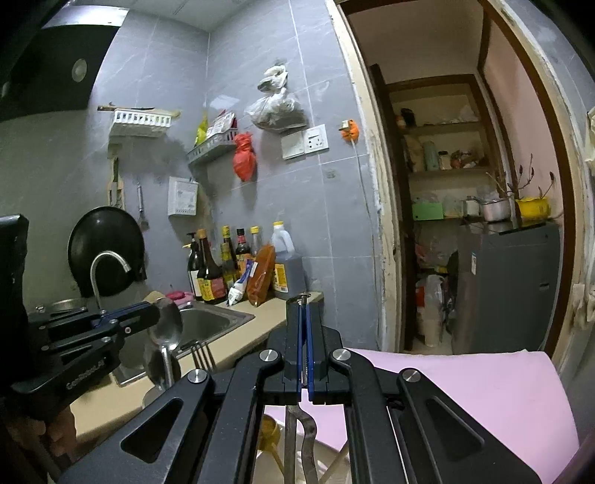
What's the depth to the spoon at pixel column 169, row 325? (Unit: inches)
6.6 in
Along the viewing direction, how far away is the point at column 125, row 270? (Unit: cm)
49.0 cm
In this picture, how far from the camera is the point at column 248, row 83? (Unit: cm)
77.5 cm
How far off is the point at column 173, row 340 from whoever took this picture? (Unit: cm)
16.8 cm
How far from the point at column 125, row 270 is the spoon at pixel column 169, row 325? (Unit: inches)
18.9 in
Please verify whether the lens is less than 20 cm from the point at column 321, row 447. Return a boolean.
true
